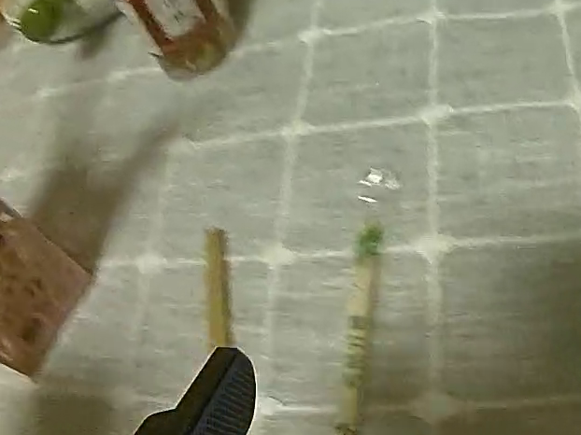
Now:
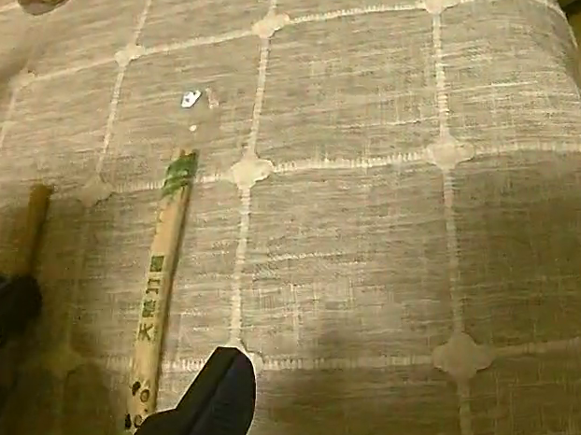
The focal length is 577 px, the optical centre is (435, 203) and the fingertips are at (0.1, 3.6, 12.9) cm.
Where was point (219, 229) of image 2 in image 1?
[408, 294]
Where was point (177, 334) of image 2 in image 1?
[379, 382]
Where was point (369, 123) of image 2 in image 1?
[533, 205]
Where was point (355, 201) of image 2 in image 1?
[528, 271]
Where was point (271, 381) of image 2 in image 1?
[469, 418]
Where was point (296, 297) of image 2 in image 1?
[484, 350]
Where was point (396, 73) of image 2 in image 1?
[552, 163]
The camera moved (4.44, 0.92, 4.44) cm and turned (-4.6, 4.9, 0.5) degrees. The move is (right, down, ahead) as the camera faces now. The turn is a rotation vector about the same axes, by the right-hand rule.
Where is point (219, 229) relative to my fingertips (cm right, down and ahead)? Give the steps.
Same point in image 1: (408, 294)
Lens distortion: too large to triangulate
Estimated depth ≈ 18.8 cm
Right of the camera ≈ -7.4 cm
Down from the camera ≈ 0.9 cm
Offset = (right, down, depth) − fingertips = (-7.4, 0.9, 18.8) − (0.1, 3.6, 12.9) = (-7.5, -2.7, 5.9) cm
Between the fingers? no
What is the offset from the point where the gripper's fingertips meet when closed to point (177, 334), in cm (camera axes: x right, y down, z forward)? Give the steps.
Same point in image 1: (379, 382)
Lens distortion: too large to triangulate
Estimated depth ≈ 17.2 cm
Right of the camera ≈ -8.4 cm
Down from the camera ≈ 4.3 cm
Offset = (right, down, depth) − fingertips = (-8.4, 4.3, 17.2) − (0.1, 3.6, 12.9) = (-8.5, 0.7, 4.3) cm
Between the fingers? no
